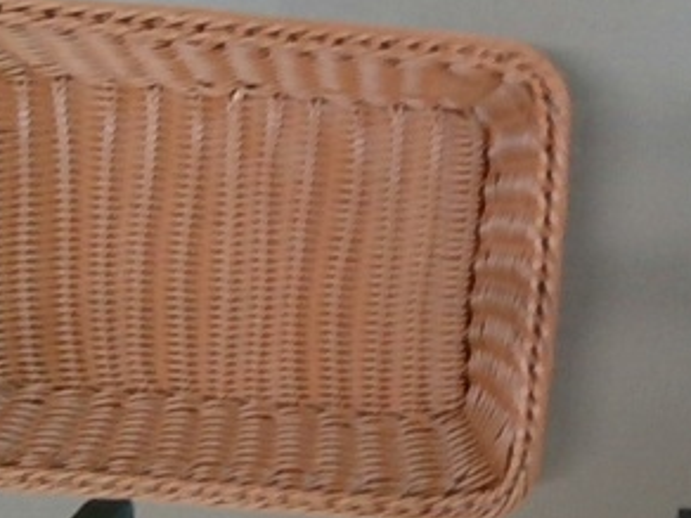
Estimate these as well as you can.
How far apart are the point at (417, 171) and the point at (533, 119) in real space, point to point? 8.1cm.
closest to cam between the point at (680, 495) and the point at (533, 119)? The point at (533, 119).
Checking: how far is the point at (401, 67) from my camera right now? 44.9cm.
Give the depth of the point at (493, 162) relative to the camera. 48.6cm.
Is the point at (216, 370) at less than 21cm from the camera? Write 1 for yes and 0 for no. 0
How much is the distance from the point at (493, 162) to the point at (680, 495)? 22.8cm.
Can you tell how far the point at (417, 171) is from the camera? 49.6cm.
